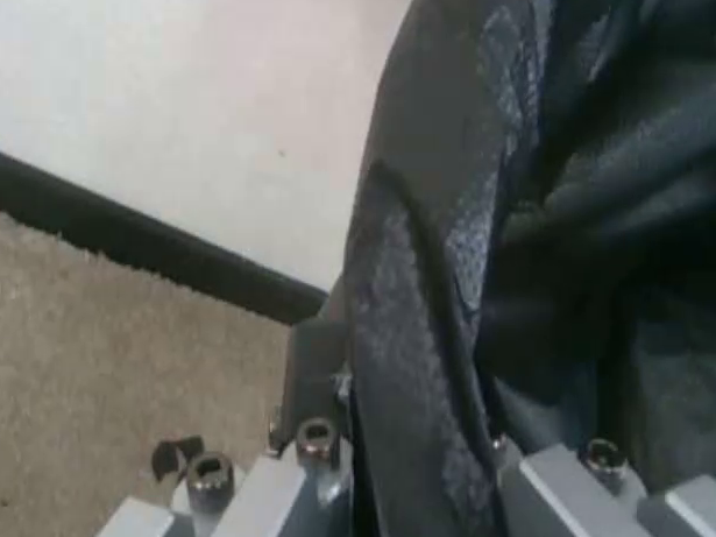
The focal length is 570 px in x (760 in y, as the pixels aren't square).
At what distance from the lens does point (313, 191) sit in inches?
21.31

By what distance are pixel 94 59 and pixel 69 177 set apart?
0.360 ft

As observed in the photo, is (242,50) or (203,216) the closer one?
(242,50)

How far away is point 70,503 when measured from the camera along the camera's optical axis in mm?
445

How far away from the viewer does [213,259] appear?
1.901ft

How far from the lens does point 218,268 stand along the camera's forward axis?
0.587 metres

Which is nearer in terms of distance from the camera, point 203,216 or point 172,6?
point 172,6

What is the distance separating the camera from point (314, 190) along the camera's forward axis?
54.1cm

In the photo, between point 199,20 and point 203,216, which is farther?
point 203,216

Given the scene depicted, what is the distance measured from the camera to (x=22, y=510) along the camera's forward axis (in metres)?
0.424

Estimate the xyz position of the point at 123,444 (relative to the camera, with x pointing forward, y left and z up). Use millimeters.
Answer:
(489, 206, -116)

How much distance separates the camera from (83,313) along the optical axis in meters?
0.520

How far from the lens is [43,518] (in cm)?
43.0

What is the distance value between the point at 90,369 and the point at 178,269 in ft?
0.387

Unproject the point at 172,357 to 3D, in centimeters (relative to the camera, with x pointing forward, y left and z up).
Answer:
(55.2, 18.3, -6.6)

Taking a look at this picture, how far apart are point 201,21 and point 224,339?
25.6 cm

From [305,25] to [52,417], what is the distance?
0.323 metres

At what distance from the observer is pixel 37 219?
52.4 cm

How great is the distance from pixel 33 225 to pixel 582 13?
539mm

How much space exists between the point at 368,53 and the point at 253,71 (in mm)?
94

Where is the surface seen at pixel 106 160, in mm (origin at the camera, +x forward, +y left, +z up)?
(501, 228, 74)
